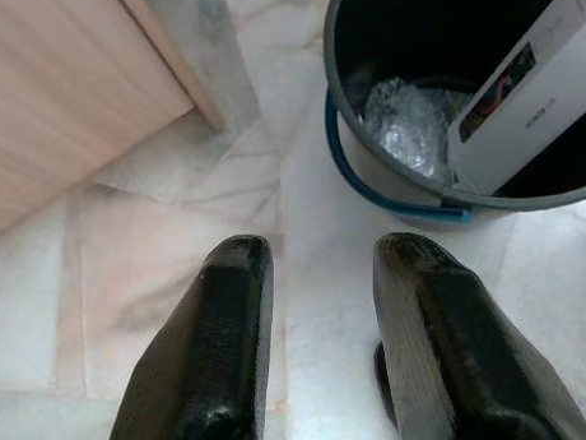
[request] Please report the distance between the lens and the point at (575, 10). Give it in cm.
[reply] About 43.3 cm from the camera.
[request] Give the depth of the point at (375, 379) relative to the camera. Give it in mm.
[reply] That's 630 mm.
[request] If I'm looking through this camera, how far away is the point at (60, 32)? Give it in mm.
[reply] 409 mm or so.
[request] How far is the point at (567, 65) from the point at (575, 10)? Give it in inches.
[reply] Just about 1.7 in.
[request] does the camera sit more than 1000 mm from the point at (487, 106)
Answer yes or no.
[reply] No
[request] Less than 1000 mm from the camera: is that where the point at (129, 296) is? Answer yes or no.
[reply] Yes
